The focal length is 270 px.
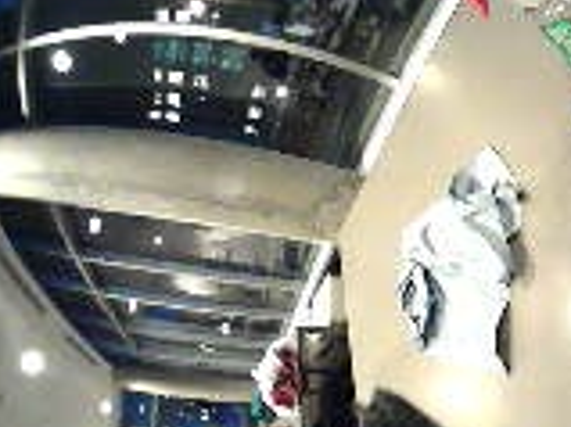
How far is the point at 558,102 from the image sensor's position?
0.253 metres

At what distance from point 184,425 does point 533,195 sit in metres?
6.943

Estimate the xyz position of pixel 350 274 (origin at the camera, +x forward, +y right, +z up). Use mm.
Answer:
(959, 232, -221)

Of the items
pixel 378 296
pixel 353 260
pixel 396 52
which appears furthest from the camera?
pixel 396 52

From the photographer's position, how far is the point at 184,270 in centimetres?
365.2

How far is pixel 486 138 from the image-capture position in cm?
40.7

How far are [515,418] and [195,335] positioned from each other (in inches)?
210.54

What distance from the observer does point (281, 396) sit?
1.499 meters

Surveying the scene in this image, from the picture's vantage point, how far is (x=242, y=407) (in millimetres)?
5286

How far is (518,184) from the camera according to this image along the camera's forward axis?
0.308 meters

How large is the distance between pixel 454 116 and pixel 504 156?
0.214 metres

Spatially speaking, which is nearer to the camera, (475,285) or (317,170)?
(475,285)

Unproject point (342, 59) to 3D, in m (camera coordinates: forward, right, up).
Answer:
(1.816, 0.338, 1.107)

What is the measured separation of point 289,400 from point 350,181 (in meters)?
1.604

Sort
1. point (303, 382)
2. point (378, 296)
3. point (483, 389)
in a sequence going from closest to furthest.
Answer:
point (483, 389) < point (378, 296) < point (303, 382)

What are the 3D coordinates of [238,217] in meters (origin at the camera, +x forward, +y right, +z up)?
(2.011, -0.336, -0.020)

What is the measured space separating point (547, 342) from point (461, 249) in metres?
0.200

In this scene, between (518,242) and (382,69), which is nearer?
(518,242)

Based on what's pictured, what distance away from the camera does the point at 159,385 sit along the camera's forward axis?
4843 millimetres

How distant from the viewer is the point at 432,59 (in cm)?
69.1

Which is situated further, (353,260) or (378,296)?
(353,260)

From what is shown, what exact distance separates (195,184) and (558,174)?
1.887m

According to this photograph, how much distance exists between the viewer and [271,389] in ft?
5.061
